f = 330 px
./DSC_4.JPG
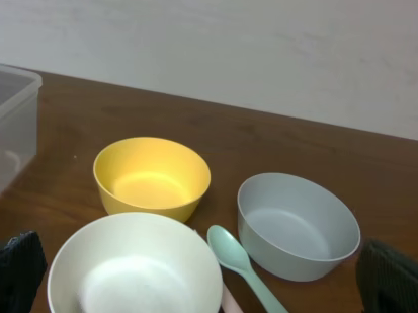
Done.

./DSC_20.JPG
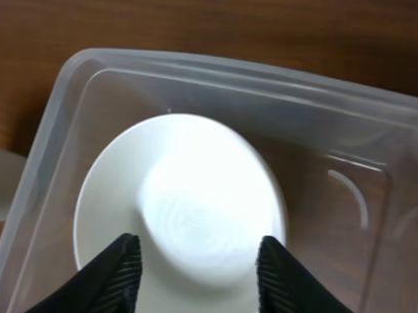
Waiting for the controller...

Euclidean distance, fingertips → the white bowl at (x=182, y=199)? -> 11.5 cm
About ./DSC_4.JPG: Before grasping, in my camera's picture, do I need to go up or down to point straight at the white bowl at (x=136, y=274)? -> down
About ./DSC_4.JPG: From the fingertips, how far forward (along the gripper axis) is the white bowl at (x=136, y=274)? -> 13.4 cm
